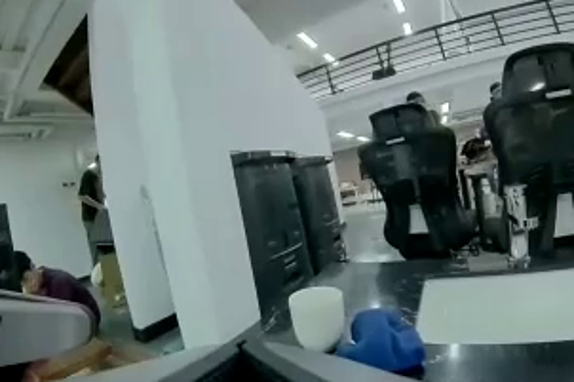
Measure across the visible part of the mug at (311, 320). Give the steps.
Physical span ≈ 8.0 cm
Endpoints: (290, 324), (345, 315)
Apparent span = √((345 - 290)² + (324 - 315)²) = 56 px
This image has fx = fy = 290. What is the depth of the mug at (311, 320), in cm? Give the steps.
Depth = focal length · physical span / apparent span = 290 · 8.0 / 56 = 41.4 cm
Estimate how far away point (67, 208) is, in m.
3.806
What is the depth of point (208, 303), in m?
0.906
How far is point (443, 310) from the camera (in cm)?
42.2
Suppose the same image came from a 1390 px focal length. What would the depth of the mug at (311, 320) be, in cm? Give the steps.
Depth = focal length · physical span / apparent span = 1390 · 8.0 / 56 = 198.6 cm
